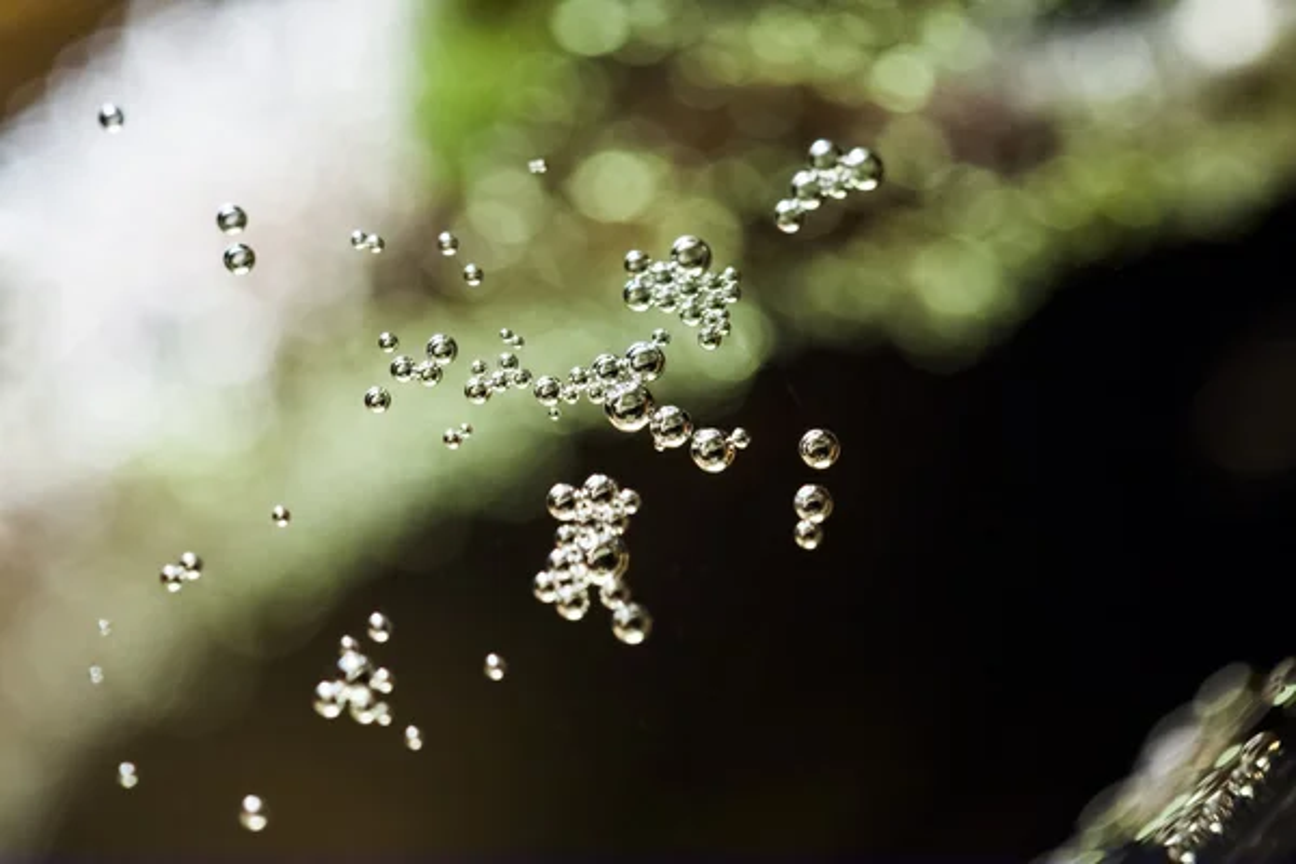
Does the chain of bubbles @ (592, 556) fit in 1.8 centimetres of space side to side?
yes
